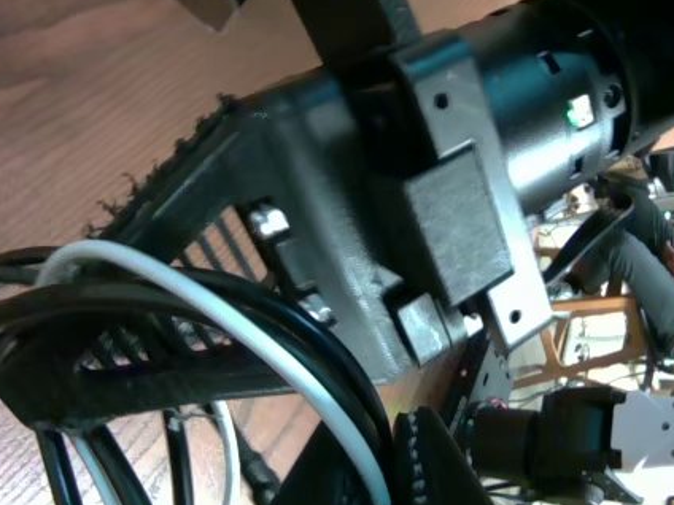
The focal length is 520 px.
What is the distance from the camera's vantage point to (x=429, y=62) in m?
0.084

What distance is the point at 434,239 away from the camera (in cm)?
9.1

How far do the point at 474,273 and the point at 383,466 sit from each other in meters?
0.037

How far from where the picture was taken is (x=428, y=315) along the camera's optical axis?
0.103 metres

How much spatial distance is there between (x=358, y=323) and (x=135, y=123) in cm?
23.3

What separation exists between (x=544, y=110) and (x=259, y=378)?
3.45 inches

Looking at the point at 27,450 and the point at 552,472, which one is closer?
the point at 27,450

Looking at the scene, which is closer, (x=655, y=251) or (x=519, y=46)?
(x=519, y=46)

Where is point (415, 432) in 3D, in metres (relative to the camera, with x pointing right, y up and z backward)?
(0.012, -0.028, -0.080)

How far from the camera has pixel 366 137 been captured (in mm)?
98

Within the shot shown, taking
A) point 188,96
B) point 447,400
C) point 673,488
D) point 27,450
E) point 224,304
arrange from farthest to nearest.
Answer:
point 447,400
point 673,488
point 188,96
point 27,450
point 224,304

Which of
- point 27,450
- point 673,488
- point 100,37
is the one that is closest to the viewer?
point 27,450

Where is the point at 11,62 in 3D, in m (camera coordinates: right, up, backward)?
(-0.147, 0.087, -0.248)

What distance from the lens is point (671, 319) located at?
5.273ft

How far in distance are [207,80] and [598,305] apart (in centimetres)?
186.2

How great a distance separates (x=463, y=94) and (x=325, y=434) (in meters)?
0.060

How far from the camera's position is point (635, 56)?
12.5 cm

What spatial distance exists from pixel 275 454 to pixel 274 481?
0.053 ft

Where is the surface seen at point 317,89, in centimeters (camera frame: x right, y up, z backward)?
(-0.3, 3.0, -9.5)

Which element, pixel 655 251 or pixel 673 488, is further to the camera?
pixel 655 251

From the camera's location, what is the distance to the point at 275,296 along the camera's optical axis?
0.094 meters

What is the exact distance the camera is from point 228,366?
0.099m

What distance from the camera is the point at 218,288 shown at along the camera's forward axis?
0.307 ft
